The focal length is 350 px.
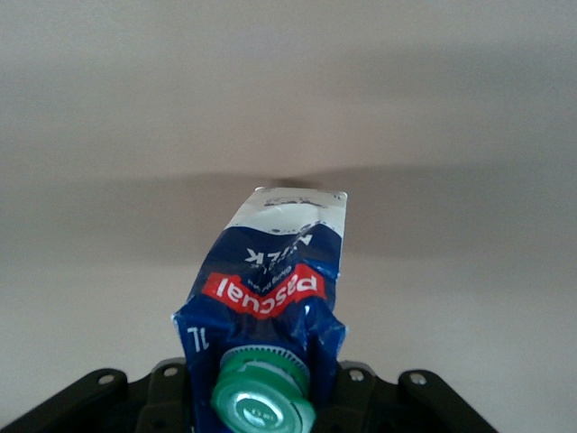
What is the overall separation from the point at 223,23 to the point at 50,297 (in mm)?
341

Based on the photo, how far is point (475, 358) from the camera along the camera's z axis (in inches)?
17.21

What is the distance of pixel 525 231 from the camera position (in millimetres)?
341

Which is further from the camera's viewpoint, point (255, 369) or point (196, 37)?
point (196, 37)

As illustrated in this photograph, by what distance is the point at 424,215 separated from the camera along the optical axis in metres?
0.332

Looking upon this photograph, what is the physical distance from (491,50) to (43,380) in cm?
61.8

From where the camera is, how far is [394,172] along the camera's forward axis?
12.18 inches

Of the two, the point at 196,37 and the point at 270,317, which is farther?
the point at 196,37

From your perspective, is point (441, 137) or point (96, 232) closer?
point (441, 137)

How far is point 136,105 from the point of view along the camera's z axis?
0.916 ft

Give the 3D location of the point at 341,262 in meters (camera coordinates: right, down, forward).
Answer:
(0.052, 0.045, 0.359)

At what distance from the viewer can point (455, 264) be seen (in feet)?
1.186

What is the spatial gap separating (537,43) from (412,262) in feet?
0.697

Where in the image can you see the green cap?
(263, 397)

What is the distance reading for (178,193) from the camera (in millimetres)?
319

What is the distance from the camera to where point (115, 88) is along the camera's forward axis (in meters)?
0.273

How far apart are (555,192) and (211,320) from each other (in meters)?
0.345

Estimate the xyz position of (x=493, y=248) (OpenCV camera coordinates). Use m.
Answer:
(0.206, 0.031, 0.352)
